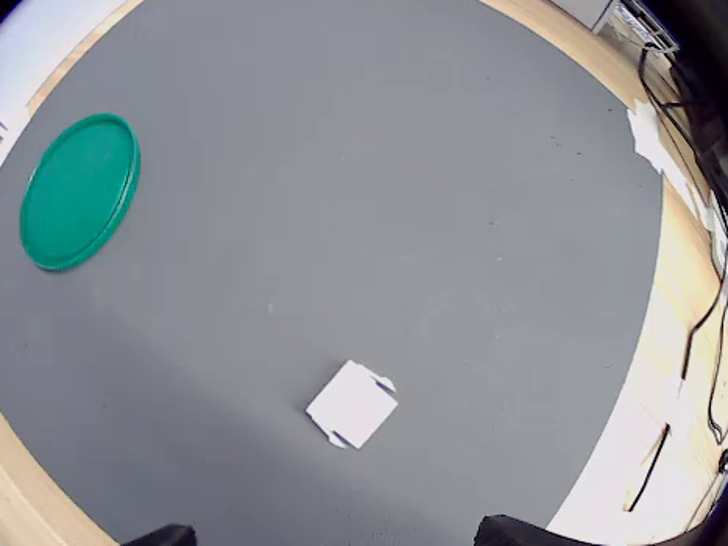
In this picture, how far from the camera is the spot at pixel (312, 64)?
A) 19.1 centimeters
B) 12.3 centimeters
A
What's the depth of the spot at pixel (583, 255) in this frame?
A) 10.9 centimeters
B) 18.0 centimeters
B
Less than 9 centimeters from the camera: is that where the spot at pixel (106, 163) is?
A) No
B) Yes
A
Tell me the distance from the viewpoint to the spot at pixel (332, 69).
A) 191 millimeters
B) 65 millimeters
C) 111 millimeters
A
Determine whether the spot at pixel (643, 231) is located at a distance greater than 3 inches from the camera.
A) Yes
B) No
A
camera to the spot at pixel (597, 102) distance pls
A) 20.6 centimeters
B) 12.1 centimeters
A
